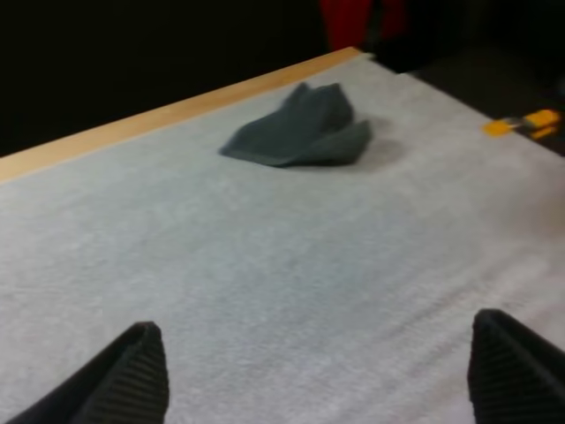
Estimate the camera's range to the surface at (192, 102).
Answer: roughly 81.3 cm
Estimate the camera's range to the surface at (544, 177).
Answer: roughly 68.8 cm
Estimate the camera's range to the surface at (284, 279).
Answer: roughly 55.0 cm
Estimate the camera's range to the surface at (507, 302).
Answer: roughly 53.2 cm
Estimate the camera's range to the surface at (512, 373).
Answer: roughly 8.5 cm
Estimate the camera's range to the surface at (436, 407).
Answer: roughly 44.7 cm
